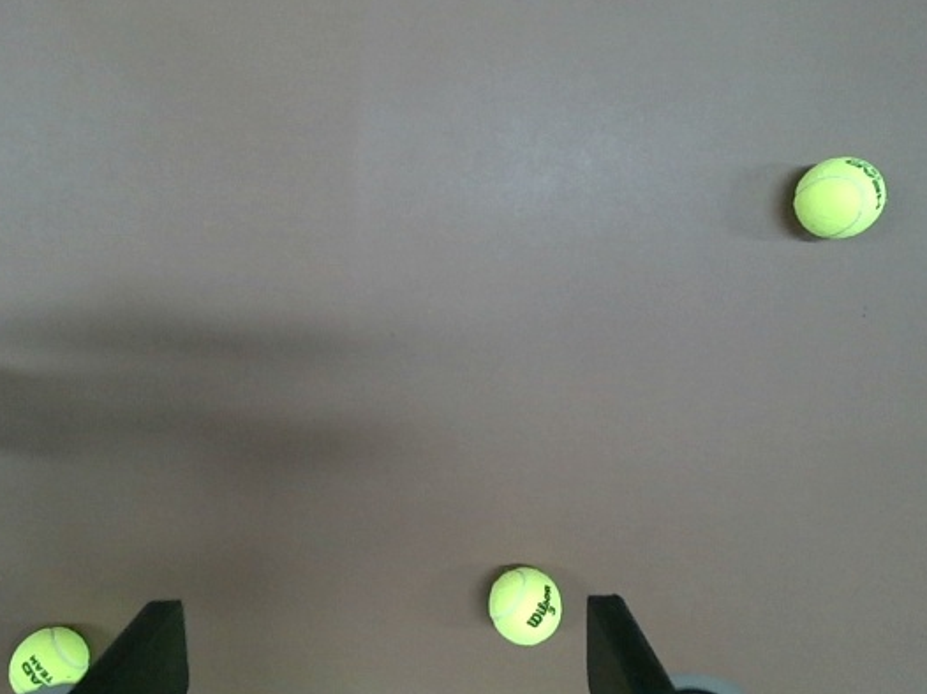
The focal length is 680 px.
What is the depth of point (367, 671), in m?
0.69
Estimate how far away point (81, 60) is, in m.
0.58
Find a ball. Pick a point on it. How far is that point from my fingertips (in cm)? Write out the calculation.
Where the fingertips would meet: at (387, 606), depth ~ 16.4 cm
Ball: at (841, 192), depth ~ 55.2 cm
Forward = object depth - fingertip depth = 55.2 - 16.4 = 38.8 cm
Right of the fingertips ~ 34.5 cm
Down from the fingertips ~ -19.5 cm
Distance = sqrt(forward**2 + right**2 + down**2) = sqrt(38.8**2 + 34.5**2 + (-19.5)**2) = 55.5 cm
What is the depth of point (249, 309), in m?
0.62
